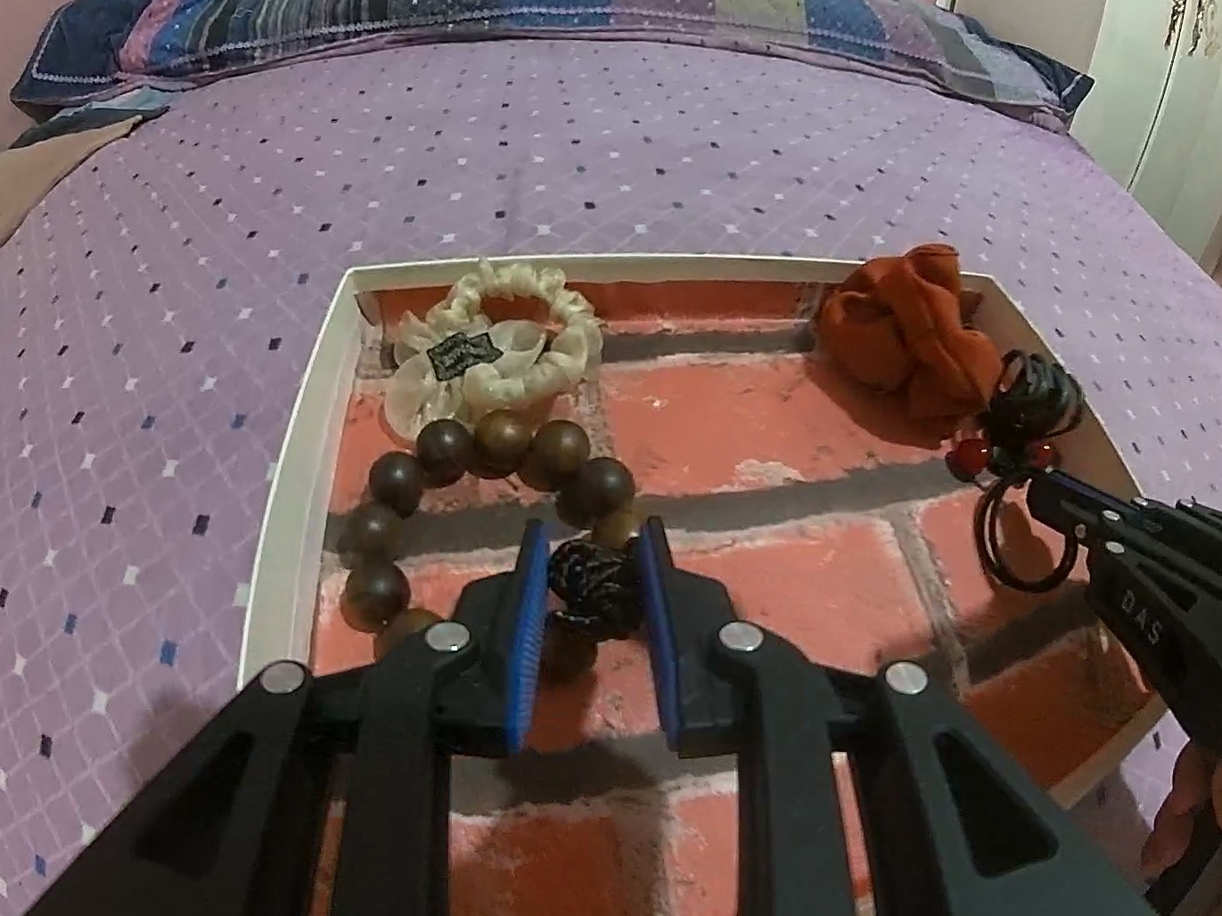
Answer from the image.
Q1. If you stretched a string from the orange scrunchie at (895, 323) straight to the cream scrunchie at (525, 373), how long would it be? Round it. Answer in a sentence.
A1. The distance separating the orange scrunchie at (895, 323) and the cream scrunchie at (525, 373) is roughly 6 inches.

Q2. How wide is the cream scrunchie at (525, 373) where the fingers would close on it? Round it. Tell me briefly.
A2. The width of the cream scrunchie at (525, 373) is 3 inches.

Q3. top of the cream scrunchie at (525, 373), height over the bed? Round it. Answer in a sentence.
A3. The top of the cream scrunchie at (525, 373) is 1 inch above the bed.

